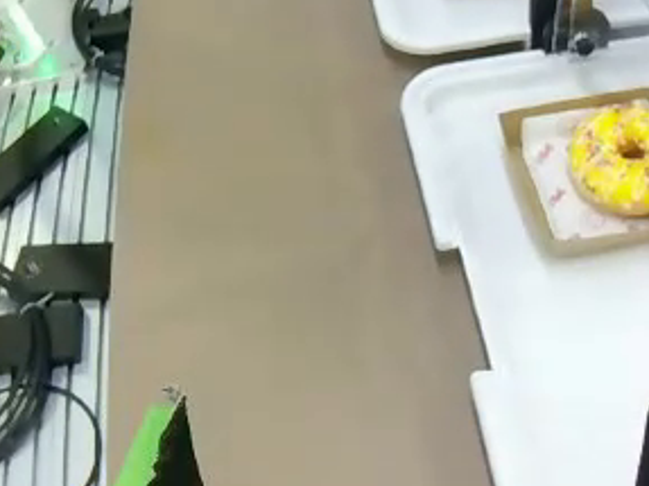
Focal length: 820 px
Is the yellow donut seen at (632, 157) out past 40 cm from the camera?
Yes
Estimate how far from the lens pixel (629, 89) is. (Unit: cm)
63.2
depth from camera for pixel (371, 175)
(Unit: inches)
24.9
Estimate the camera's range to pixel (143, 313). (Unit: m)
0.585
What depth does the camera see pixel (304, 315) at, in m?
0.566
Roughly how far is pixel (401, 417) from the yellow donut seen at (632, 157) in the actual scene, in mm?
262
